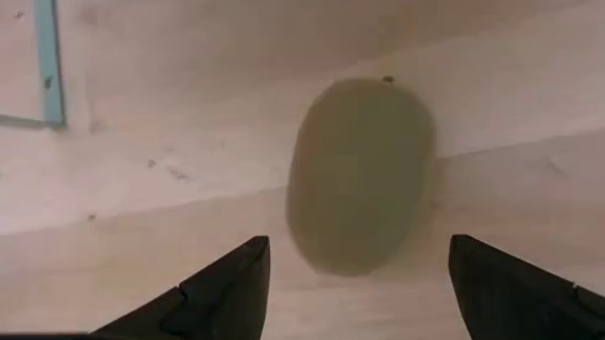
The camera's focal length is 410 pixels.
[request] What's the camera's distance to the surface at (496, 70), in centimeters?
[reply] 15.6cm
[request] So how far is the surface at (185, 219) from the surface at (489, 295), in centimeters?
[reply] 15.8cm
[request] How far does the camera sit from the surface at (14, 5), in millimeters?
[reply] 266mm
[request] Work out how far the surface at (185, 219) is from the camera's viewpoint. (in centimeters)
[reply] 20.6cm
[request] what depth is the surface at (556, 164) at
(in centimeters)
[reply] 14.6cm
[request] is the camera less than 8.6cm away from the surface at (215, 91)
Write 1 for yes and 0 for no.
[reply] 0
